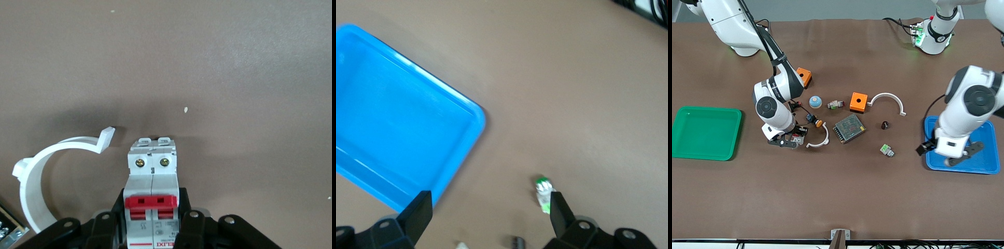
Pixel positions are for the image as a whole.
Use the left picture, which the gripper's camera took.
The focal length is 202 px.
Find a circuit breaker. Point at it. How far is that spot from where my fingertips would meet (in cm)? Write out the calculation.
Where the fingertips would meet: at (154, 198), depth ~ 16.4 cm
Circuit breaker: at (152, 197), depth ~ 12.7 cm
Forward = object depth - fingertip depth = 12.7 - 16.4 = -3.7 cm
Right of the fingertips ~ 0.1 cm
Down from the fingertips ~ -1.4 cm
Distance = sqrt(forward**2 + right**2 + down**2) = sqrt((-3.7)**2 + 0.1**2 + (-1.4)**2) = 4.0 cm
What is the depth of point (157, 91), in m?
0.18
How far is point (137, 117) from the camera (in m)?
0.19
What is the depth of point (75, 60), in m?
0.18
